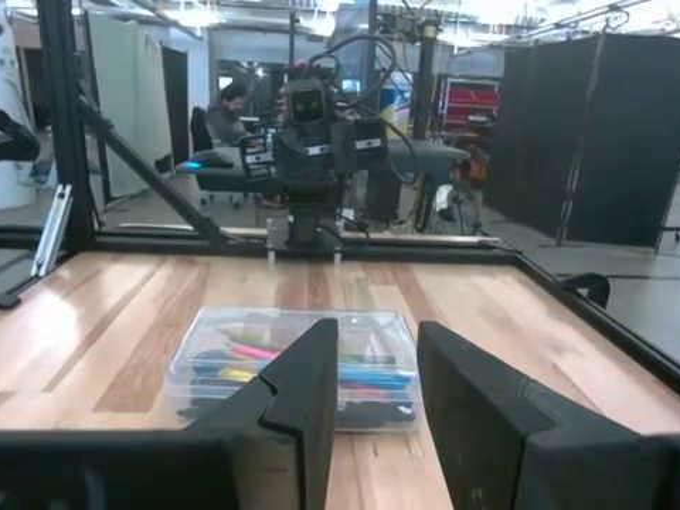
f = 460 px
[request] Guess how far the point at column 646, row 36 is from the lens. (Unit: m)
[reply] 3.46 meters
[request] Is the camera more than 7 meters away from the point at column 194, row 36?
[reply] no
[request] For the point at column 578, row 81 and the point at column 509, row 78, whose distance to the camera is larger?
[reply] the point at column 509, row 78
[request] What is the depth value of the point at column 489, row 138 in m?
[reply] 4.76 meters
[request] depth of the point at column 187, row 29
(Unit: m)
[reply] 4.24 meters
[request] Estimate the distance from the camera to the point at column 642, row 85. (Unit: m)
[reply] 3.55 meters
